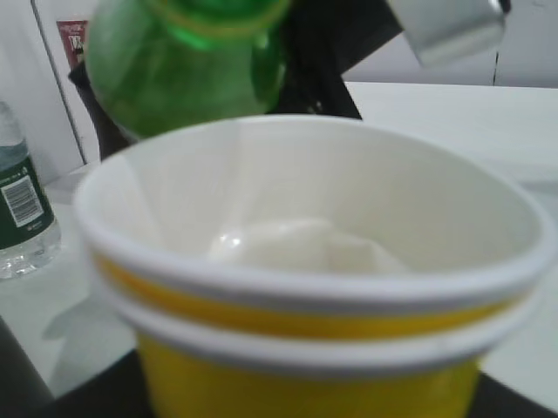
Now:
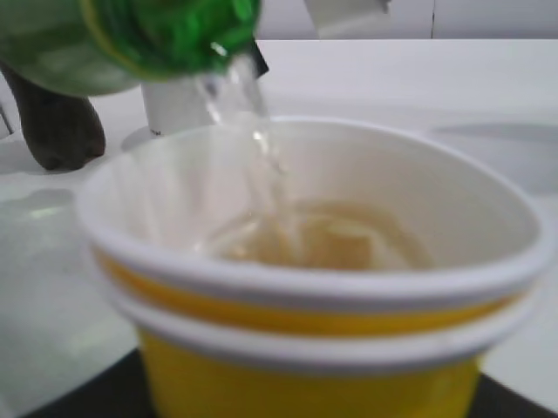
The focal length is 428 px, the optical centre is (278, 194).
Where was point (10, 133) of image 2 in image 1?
[85, 164]
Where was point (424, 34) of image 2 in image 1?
[485, 82]
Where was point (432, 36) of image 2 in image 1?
[493, 84]
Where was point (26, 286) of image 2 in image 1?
[102, 321]
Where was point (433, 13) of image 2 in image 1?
[496, 60]
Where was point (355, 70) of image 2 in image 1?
[415, 115]
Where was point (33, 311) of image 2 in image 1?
[109, 347]
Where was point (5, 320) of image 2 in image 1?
[83, 355]
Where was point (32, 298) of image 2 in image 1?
[108, 333]
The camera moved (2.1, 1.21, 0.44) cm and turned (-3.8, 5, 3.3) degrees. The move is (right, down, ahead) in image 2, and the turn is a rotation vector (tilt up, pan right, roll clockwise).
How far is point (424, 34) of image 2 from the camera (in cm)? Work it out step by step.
In image 1: (485, 82)
Lens distortion: small
Without the rotation = (485, 82) rotated by (3.8, -5, -3.3) degrees = (437, 45)
Shift in x = 437 − 424 = 13 px
Pixels from centre = 437 − 278 = 159 px
Depth = (focal length × move right − pixels from centre × move ahead) / shift = (428 × 2.1 − 159 × 0.44) / 13 = (898.8 − 69.96) / 13 = 828.84 / 13 = 63.8 cm
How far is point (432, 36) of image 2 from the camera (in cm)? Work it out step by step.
In image 1: (493, 84)
Lens distortion: small
Without the rotation = (493, 84) rotated by (3.8, -5, -3.3) degrees = (445, 47)
Shift in x = 445 − 432 = 13 px
Pixels from centre = 445 − 278 = 167 px
Depth = (focal length × move right − pixels from centre × move ahead) / shift = (428 × 2.1 − 167 × 0.44) / 13 = (898.8 − 73.48) / 13 = 825.32 / 13 = 63.5 cm
